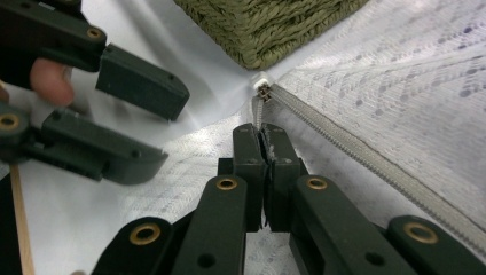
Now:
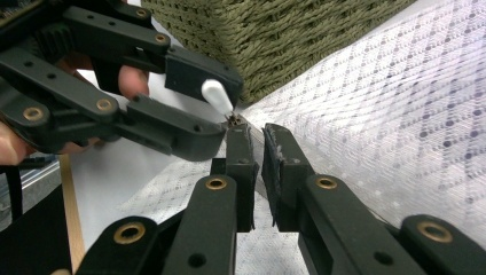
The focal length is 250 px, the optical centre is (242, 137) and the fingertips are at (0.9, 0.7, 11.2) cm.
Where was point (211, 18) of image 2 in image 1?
out of view
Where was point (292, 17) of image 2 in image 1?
out of view
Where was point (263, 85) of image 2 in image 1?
[273, 44]
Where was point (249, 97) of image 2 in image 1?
[255, 61]
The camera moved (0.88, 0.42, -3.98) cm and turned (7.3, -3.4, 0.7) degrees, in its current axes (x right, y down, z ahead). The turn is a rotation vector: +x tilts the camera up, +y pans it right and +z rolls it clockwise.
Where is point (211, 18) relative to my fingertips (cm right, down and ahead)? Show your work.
Match in image 1: out of view, so can't triangulate
Depth by eye ≈ 14.0 cm
Right of the camera = (x − centre x) × depth / focal length = (211 − 242) × 14.0 / 250 = -1.7 cm
Down from the camera = (y − centre y) × depth / focal length = (18 − 137) × 14.0 / 250 = -6.7 cm
From the fingertips = (right, down, depth) − fingertips = (-1.7, -6.7, 14.0) − (0.9, 0.7, 11.2) = (-2.6, -7.4, 2.8) cm
If I closed now, would that point be between the fingertips? no
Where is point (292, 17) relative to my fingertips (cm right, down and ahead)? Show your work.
Match in image 1: out of view, so can't triangulate
Depth by eye ≈ 15.1 cm
Right of the camera = (x − centre x) × depth / focal length = (292 − 242) × 15.1 / 250 = 3.0 cm
Down from the camera = (y − centre y) × depth / focal length = (17 − 137) × 15.1 / 250 = -7.2 cm
From the fingertips = (right, down, depth) − fingertips = (3.0, -7.2, 15.1) − (0.9, 0.7, 11.2) = (2.1, -7.9, 3.9) cm
If I closed now, would that point be between the fingertips? no
